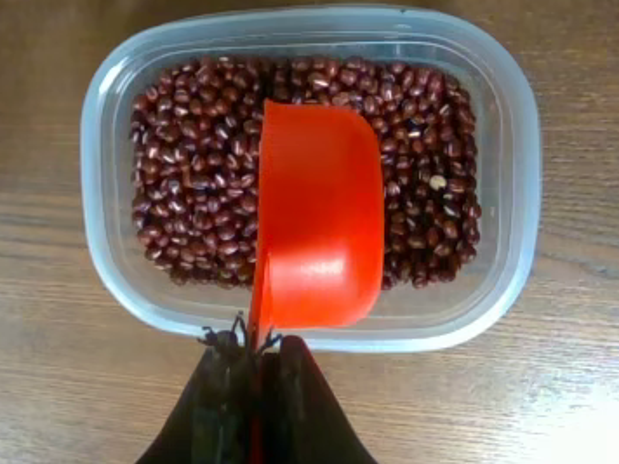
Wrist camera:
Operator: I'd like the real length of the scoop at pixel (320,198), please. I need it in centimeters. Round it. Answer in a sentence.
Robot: Measured end to end, the scoop at pixel (320,198) is approximately 5 centimeters.
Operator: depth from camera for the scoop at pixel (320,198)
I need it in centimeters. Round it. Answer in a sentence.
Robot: The scoop at pixel (320,198) has a depth from the camera of 12 centimeters.
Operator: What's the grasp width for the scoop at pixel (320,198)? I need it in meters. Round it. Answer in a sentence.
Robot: The real width of the scoop at pixel (320,198) is roughly 0.03 meters.
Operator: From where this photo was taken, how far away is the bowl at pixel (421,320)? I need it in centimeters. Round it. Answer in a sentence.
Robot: Along the camera's viewing axis, the bowl at pixel (421,320) is 19 centimeters out.
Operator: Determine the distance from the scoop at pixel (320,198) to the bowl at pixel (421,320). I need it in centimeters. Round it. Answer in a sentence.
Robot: The distance of the scoop at pixel (320,198) from the bowl at pixel (421,320) is about 10 centimeters.
